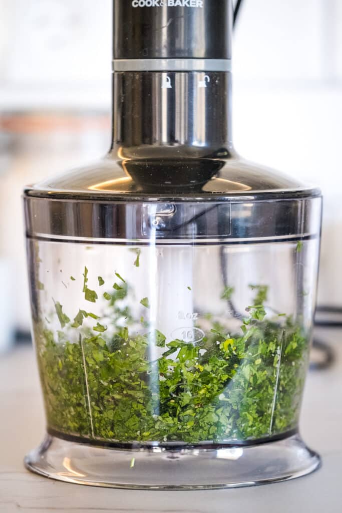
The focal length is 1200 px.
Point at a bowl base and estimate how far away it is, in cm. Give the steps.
Pixel: (172, 465)
Edge pixels: (26, 465), (320, 463)
Apparent size = sqrt((320 - 26)^2 + (465 - 463)^2) = 294 px
Actual size: about 12.9 cm
Distance from the camera = focal length * actual size / apparent size = 1200 * 12.9 / 294 = 52.7 cm
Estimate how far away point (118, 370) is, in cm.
51.7
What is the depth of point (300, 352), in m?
0.544
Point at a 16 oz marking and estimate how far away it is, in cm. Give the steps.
Pixel: (189, 334)
Edge pixels: (171, 333), (205, 335)
Apparent size = sqrt((205 - 171)^2 + (335 - 333)^2) = 34 px
Actual size: about 1.4 cm
Distance from the camera = focal length * actual size / apparent size = 1200 * 1.4 / 34 = 49.4 cm
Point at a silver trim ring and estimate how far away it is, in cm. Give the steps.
Pixel: (171, 65)
Edge pixels: (112, 65), (231, 65)
Apparent size = 231 - 112 = 119 px
Actual size: about 5.2 cm
Distance from the camera = focal length * actual size / apparent size = 1200 * 5.2 / 119 = 52.4 cm
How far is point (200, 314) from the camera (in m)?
0.514
